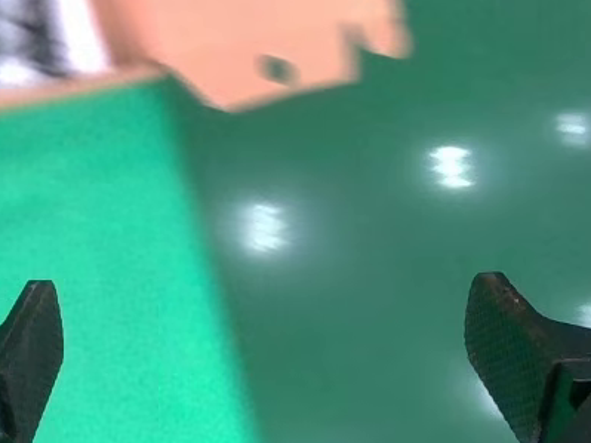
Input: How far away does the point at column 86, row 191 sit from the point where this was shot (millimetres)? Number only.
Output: 452
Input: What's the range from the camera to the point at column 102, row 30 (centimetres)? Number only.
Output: 46.4
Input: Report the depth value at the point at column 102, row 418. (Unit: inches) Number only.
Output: 17.5
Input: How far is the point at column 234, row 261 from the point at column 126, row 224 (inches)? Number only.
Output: 4.0
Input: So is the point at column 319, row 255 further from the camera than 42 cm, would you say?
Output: yep
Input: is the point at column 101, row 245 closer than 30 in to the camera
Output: yep
